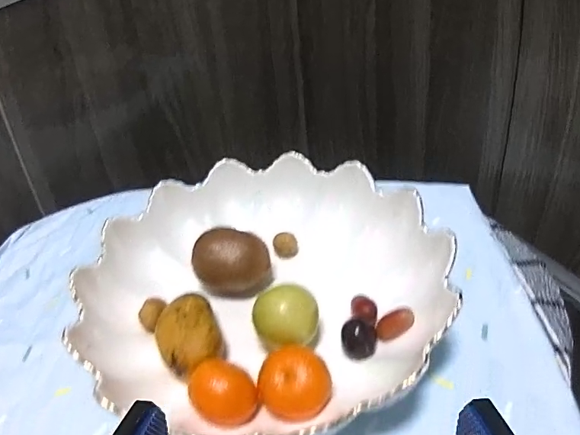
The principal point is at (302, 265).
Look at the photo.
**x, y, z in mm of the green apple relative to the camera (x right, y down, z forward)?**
[-17, 24, 315]

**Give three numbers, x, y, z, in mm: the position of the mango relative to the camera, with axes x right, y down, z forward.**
[-83, 36, 313]

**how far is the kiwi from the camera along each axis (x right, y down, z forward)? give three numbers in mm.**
[-62, -14, 359]

